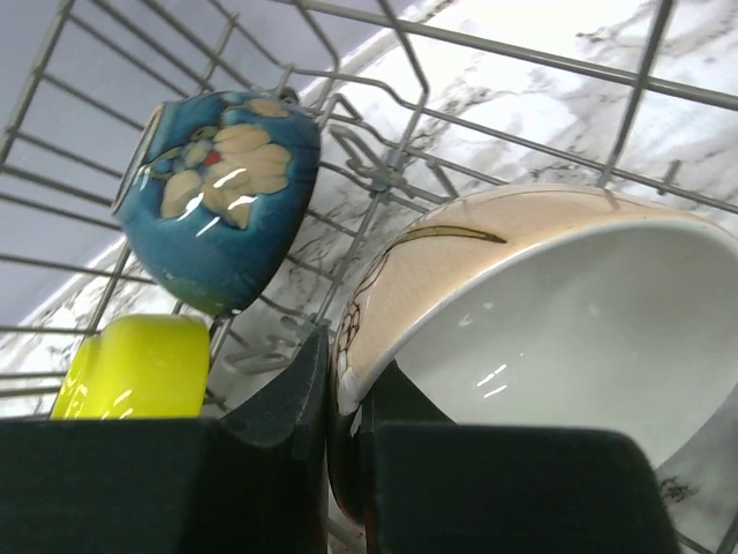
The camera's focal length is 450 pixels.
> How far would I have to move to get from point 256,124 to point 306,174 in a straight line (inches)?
About 1.2 in
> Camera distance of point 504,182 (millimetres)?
About 280 mm
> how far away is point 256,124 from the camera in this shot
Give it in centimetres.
About 20.3 cm
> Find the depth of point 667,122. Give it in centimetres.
About 25.3 cm
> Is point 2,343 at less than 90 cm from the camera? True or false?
True
